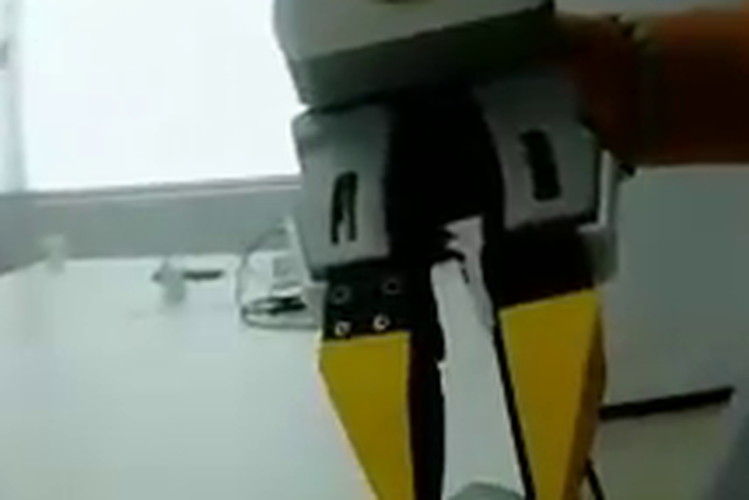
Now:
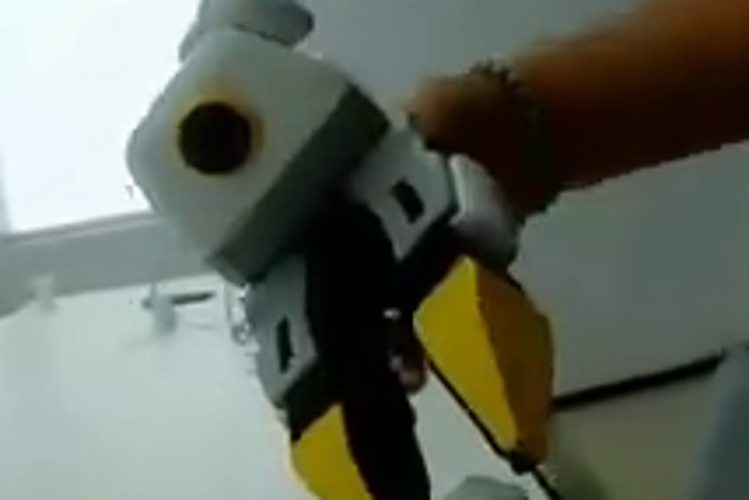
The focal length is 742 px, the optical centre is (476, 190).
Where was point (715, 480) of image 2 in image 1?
[721, 497]
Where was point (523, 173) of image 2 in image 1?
moved
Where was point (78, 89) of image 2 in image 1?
[110, 56]
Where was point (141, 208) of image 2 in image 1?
[160, 181]
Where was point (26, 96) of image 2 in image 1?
[57, 58]
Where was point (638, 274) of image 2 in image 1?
[647, 299]
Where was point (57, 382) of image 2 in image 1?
[62, 343]
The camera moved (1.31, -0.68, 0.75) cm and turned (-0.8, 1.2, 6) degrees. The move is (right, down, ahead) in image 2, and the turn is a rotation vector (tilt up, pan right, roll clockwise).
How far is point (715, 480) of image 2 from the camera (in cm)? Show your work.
Same point in image 1: (721, 497)
Lens distortion: too large to triangulate
Depth: about 32.9 cm
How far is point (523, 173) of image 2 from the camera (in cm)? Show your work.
Same point in image 1: it moved, so can't triangulate
Depth: about 32.3 cm
